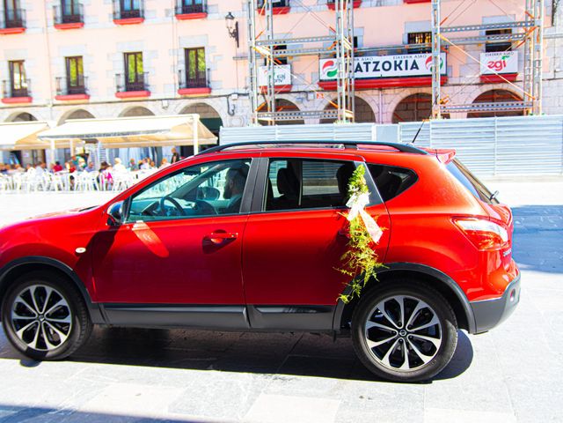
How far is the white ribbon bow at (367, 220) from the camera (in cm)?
391.2
